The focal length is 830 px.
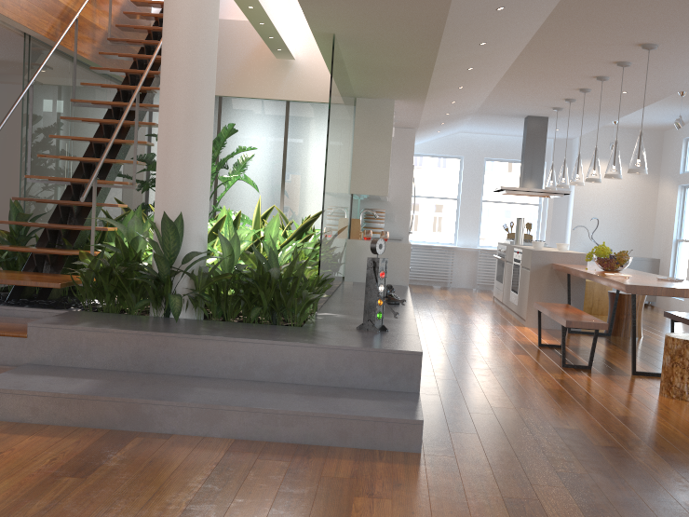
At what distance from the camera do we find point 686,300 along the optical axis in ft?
36.8

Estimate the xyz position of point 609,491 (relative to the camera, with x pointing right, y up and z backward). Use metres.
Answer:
(1.09, -0.95, -3.32)

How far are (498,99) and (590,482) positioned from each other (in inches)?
270

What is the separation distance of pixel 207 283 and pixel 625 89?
5398 mm

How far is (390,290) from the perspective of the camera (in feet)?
21.9

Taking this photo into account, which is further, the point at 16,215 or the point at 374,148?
the point at 374,148

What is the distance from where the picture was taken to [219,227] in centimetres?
592

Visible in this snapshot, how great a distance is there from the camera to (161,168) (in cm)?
500

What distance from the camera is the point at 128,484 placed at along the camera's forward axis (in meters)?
3.06

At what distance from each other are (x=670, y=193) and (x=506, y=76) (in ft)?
17.4

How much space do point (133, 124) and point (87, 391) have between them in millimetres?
3344

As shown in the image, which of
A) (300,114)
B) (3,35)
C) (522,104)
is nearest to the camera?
(3,35)

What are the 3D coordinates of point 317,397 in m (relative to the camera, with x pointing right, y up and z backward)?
(-0.13, -0.68, -4.05)

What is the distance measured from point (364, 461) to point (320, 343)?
95 cm

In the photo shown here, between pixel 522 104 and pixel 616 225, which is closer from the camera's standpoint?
pixel 522 104

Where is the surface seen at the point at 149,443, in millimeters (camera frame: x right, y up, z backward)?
(-852, -810, -3604)

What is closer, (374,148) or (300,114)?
(374,148)

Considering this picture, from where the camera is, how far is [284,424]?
12.3ft

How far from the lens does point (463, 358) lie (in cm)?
646

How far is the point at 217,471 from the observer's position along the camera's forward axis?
328 cm

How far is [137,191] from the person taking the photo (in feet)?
30.6

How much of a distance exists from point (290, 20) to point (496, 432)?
5.68 metres

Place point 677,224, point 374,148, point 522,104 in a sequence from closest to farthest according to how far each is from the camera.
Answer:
point 374,148, point 522,104, point 677,224
